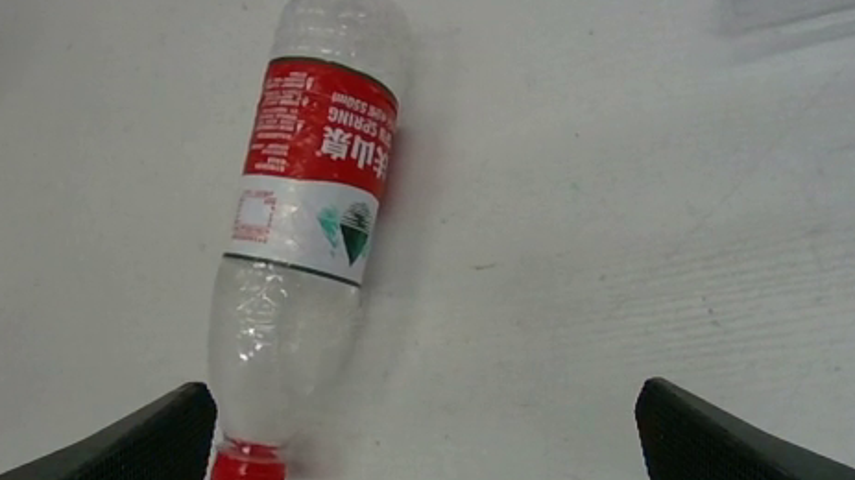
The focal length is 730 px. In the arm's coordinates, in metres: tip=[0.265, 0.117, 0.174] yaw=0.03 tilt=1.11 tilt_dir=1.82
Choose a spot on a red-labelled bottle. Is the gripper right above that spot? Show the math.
Red-labelled bottle: pixel (311, 196)
Going straight down, the gripper lands at: (592, 409)
Gap right in the picture ≈ -0.098 m
Gap up in the picture ≈ 0.086 m
Picture right, in the arm's axes = (cos(yaw), sin(yaw)) = (cos(0.03), sin(0.03)) = (1.000, 0.030)
Picture up, in the arm's axes = (-sin(yaw), cos(yaw)) = (-0.030, 1.000)
Move = gap right × picture right + gap up × picture up = -0.098 × (1.000, 0.030) + 0.086 × (-0.030, 1.000) = (-0.101, 0.083) m
Goal = tip + move = (0.265, 0.117) + (-0.101, 0.083) = (0.164, 0.200) m
Length of the move = √((-0.101)² + 0.083²) = 0.131 m
Lined up (within 0.02 m)? 0.131 ≥ 0.02, so no
